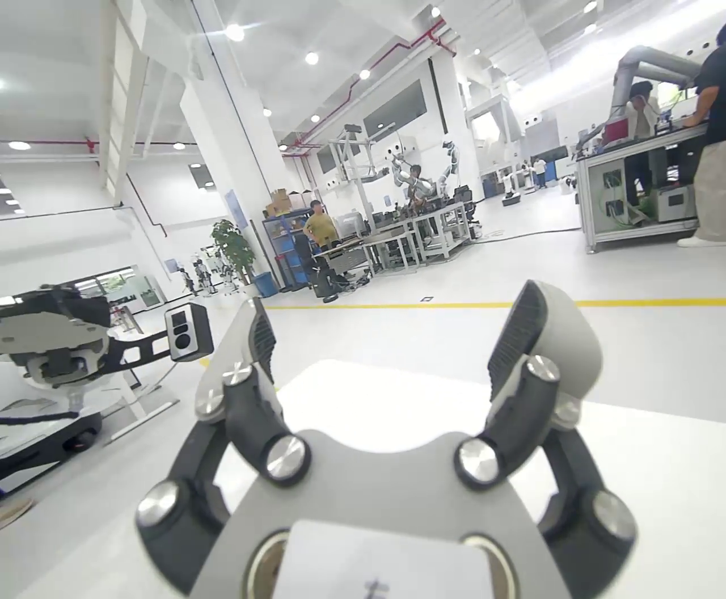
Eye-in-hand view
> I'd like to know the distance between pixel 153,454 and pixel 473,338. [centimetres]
226 cm
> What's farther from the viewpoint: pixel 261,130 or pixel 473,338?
Pixel 261,130
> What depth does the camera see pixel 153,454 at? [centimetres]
164 cm
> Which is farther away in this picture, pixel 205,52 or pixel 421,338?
Pixel 205,52
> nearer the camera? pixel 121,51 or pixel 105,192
Pixel 121,51
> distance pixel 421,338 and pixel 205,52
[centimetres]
596 cm
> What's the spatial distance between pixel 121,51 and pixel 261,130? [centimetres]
214 cm
